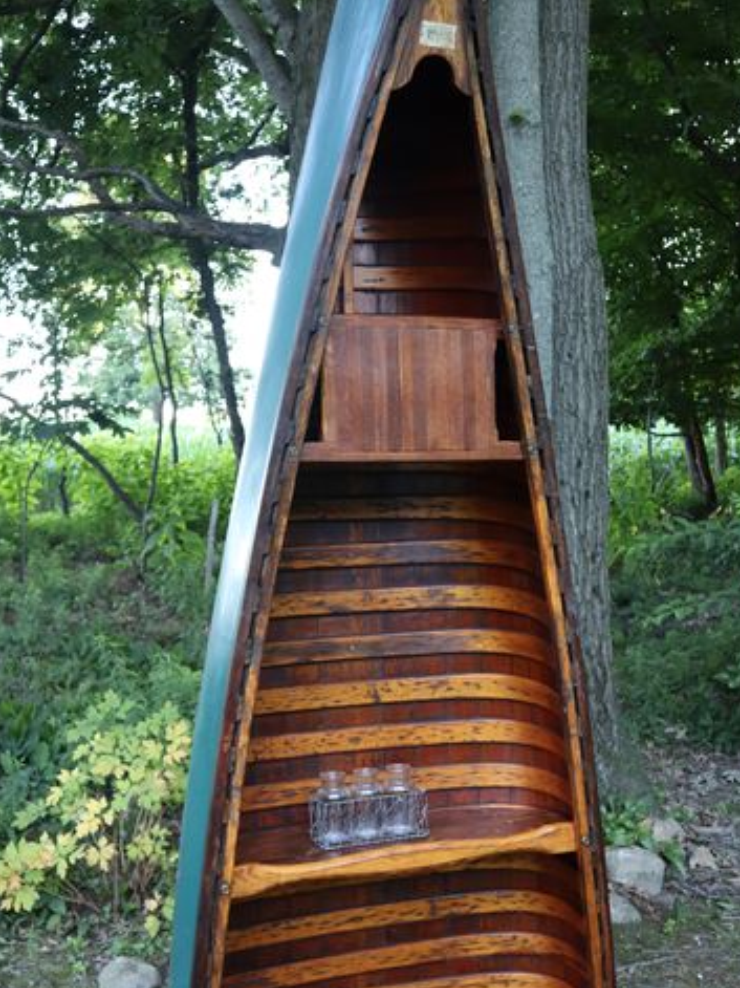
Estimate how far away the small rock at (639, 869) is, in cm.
406.2
